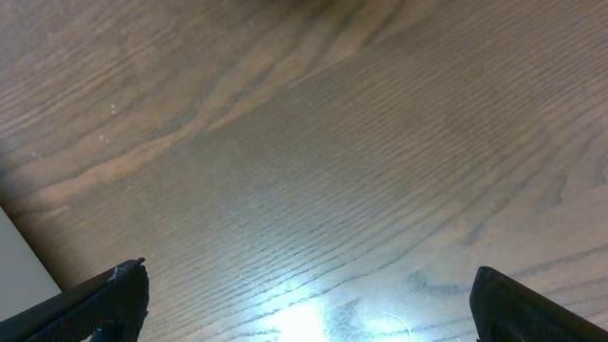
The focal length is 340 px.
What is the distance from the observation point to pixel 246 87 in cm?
27.1

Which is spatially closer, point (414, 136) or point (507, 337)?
point (507, 337)

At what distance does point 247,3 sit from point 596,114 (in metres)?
0.28

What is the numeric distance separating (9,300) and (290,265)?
0.22 m

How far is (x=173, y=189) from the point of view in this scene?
283 mm

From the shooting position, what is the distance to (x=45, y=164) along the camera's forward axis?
28.9cm

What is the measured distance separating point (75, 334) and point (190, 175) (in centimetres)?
22.0

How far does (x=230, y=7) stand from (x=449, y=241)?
0.844 ft

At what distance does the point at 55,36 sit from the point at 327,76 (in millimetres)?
231

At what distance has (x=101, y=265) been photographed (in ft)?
0.97

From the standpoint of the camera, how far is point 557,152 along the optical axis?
0.26m

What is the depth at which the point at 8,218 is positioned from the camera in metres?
0.29

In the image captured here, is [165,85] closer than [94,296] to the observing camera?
No

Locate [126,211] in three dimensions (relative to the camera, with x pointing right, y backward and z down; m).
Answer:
(-0.153, -0.288, 0.035)

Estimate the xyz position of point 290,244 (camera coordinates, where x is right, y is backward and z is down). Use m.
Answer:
(-0.011, -0.280, 0.061)

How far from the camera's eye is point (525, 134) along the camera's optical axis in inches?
10.18

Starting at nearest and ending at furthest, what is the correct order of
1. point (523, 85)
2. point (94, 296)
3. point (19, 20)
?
point (94, 296) → point (523, 85) → point (19, 20)

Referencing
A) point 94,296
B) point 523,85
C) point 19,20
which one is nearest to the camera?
point 94,296

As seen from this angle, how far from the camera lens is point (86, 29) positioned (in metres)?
0.28

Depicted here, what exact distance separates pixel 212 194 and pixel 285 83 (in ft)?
0.36

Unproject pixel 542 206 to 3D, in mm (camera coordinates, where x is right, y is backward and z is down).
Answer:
(189, -263, 28)

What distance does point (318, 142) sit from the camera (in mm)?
271

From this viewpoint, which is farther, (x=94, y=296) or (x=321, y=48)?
(x=321, y=48)
